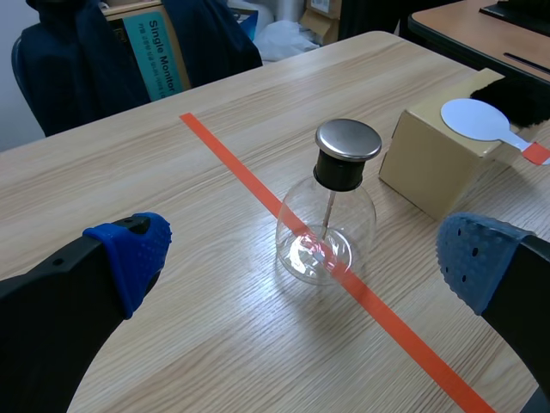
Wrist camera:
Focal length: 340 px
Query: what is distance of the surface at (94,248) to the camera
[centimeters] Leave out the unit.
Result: 7.9
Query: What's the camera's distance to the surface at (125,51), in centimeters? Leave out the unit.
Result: 53.9
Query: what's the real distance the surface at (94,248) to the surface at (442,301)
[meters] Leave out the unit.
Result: 0.336
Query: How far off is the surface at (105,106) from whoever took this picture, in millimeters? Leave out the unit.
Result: 552
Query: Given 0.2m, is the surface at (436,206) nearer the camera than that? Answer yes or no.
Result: No.
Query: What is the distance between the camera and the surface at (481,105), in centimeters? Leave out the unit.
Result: 37.2
